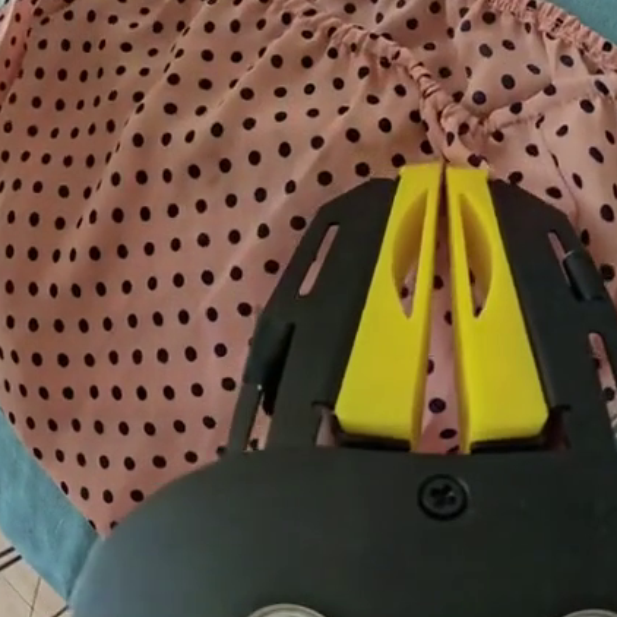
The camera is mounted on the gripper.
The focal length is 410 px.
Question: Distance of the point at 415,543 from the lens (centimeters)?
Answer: 5.0

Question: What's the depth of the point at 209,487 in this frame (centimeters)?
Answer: 6.1

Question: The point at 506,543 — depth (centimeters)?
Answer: 4.7

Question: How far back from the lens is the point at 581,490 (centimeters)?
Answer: 4.7

